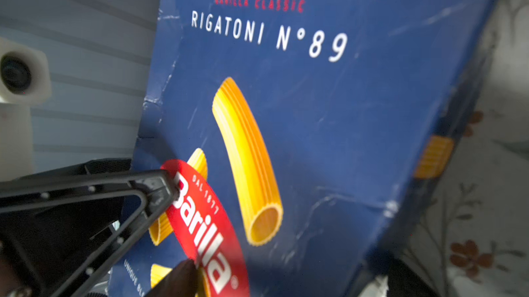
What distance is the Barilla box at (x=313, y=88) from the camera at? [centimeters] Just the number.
7.0
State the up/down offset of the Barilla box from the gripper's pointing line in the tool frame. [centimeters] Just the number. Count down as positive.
-7.2
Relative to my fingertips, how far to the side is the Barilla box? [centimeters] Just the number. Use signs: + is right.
+0.6
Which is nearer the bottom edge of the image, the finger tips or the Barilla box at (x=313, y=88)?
the finger tips
